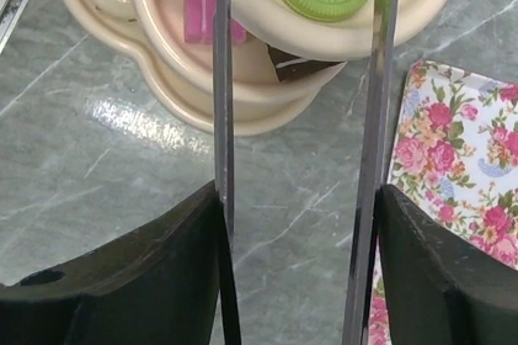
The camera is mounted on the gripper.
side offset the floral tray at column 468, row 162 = Right: 0.15 m
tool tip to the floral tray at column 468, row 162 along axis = 0.20 m
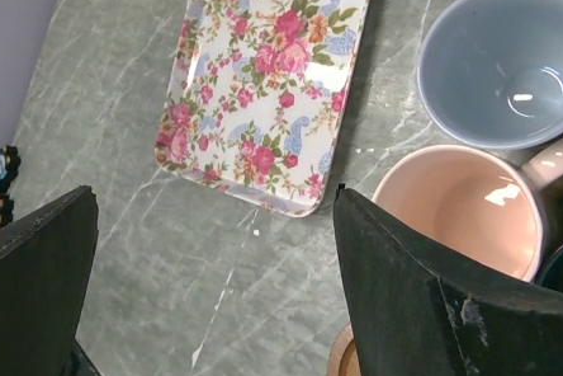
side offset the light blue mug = Right: 0.17 m
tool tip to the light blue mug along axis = 0.14 m
